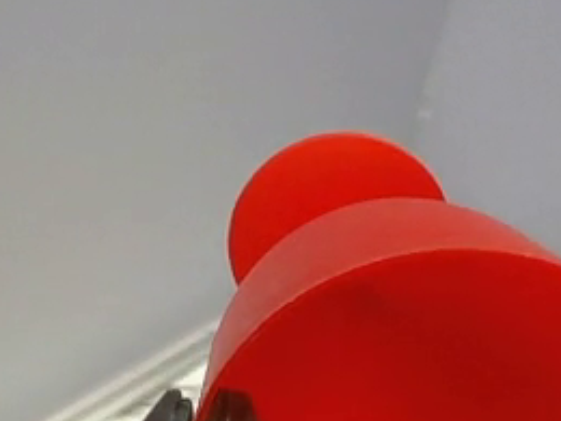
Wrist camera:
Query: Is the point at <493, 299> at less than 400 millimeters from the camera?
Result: yes
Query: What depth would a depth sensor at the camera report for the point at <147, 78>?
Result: approximately 636 millimeters
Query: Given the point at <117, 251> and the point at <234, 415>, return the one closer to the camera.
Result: the point at <234, 415>
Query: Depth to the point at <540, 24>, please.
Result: approximately 828 millimeters
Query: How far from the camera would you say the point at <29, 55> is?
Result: approximately 549 millimeters
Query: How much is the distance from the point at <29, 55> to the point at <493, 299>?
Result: approximately 451 millimeters
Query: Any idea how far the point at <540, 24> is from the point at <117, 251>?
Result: approximately 450 millimeters
